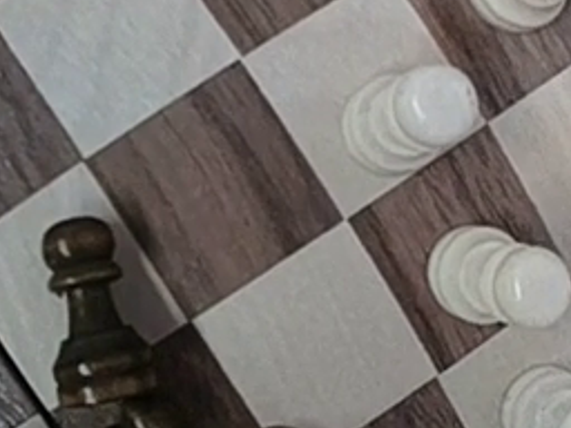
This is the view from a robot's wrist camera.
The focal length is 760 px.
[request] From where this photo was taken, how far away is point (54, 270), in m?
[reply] 0.108 m
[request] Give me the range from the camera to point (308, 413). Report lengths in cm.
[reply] 12.1 cm
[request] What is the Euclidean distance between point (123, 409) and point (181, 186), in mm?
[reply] 36 mm
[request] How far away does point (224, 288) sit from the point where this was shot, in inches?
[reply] 4.7 in
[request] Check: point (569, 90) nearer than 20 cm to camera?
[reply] Yep
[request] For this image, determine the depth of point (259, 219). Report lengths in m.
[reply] 0.121 m
